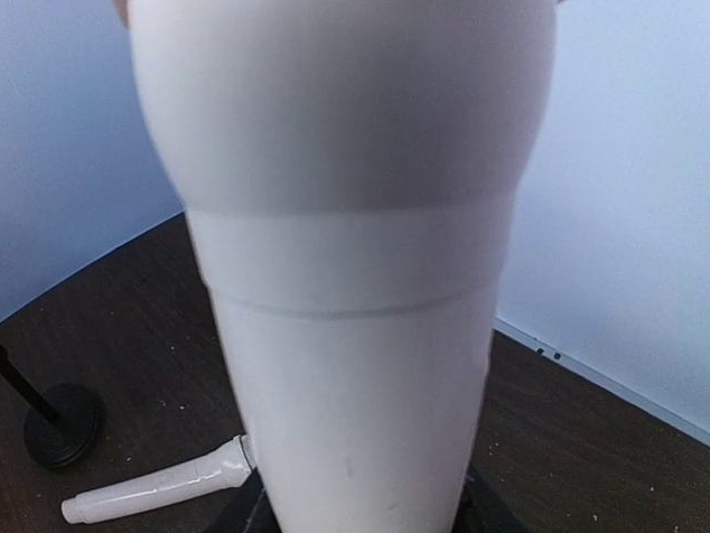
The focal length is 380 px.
Let me know the depth of the point at column 81, row 306. Measure in centimeters. Answer: 46.7
How far from the camera would you say the point at column 412, row 492 is? Measure in centimeters. Answer: 5.4
Less than 9 centimetres between the lens and the point at column 273, row 169? Answer: yes
Which is the closer of the two, the point at column 125, row 415 or the point at column 67, row 173? Answer: point at column 125, row 415
Please tell me the depth of the point at column 62, row 150 as seen from the camera. Measure in centimeters. Answer: 47.1
distance camera the point at column 348, row 359
Measure in centimeters. Answer: 4.5
